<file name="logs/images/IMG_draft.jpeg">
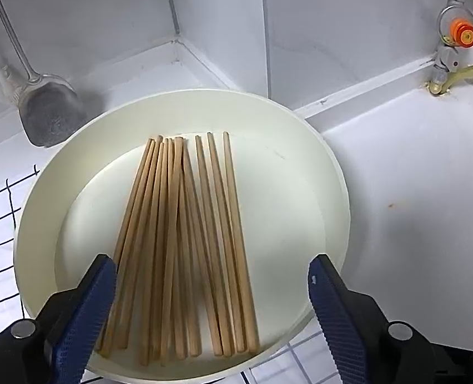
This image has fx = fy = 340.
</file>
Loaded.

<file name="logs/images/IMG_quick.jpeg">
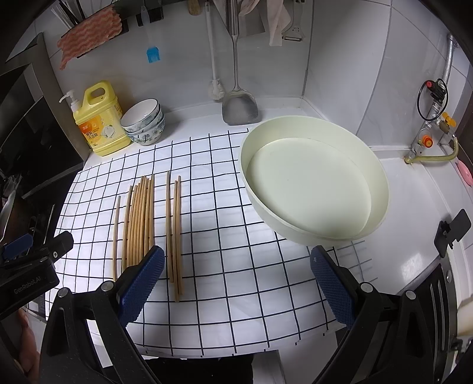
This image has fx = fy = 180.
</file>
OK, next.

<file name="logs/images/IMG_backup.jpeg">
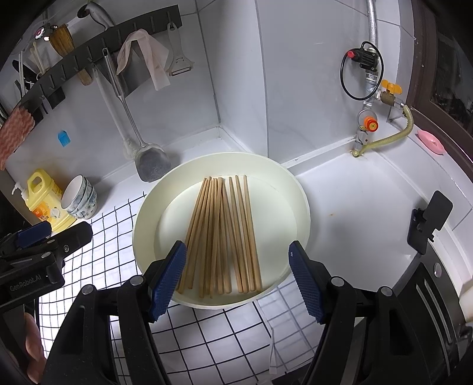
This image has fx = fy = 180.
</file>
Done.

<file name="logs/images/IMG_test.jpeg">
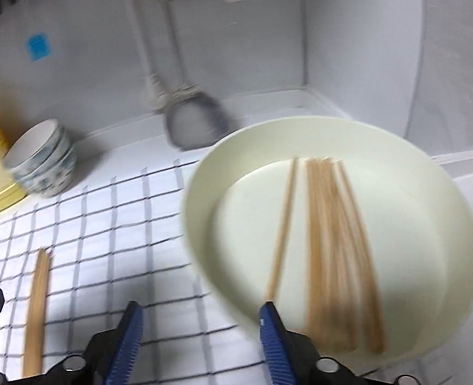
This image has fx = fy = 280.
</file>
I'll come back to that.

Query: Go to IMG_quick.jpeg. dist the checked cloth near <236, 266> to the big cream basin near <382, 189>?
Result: 302 mm
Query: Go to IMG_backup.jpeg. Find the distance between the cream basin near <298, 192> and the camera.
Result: 283 mm
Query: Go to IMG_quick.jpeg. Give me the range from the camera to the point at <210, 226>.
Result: 309 mm
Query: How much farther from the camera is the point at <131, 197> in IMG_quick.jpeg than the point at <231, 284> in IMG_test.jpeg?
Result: 111 mm
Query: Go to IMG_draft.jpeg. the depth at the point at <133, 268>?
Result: 291 mm
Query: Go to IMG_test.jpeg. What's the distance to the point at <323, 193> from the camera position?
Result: 313 mm
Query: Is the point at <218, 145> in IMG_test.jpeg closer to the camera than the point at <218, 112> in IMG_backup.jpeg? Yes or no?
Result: yes
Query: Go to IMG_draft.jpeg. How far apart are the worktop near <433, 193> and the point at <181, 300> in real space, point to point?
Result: 291 mm
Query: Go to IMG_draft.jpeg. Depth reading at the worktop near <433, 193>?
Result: 341 mm
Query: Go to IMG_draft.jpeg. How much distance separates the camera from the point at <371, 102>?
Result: 412 mm
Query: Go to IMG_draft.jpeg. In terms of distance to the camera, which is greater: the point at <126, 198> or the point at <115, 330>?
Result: the point at <126, 198>
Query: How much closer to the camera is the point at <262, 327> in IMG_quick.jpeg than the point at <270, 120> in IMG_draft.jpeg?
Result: 127 mm
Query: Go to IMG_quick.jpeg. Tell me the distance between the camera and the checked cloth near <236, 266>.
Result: 270 mm
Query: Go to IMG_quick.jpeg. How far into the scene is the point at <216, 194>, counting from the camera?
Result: 345 mm
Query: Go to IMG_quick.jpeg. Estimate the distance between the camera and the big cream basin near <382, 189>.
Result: 266 mm
